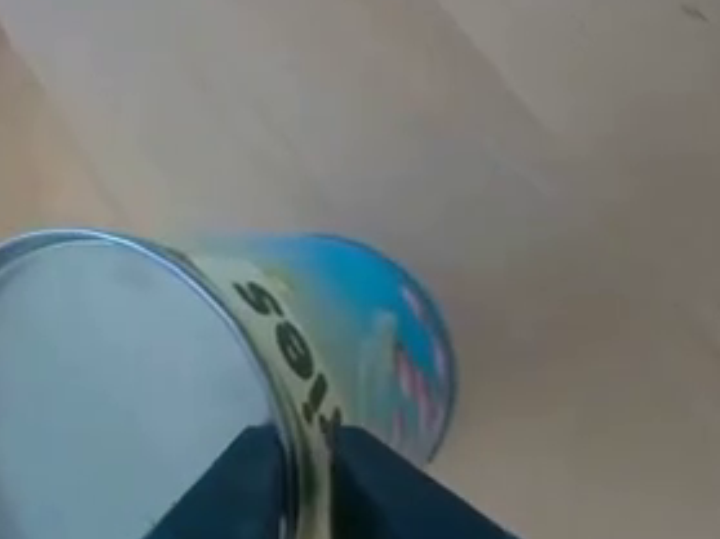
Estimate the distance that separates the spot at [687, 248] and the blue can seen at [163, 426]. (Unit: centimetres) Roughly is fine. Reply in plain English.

About 11 cm, straight-line.

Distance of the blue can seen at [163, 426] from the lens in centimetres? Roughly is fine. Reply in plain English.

Looks like 10 cm.

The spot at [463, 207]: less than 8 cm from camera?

nope

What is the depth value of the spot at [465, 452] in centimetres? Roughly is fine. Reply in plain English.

Close to 19 cm.

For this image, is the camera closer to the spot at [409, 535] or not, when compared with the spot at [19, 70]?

yep

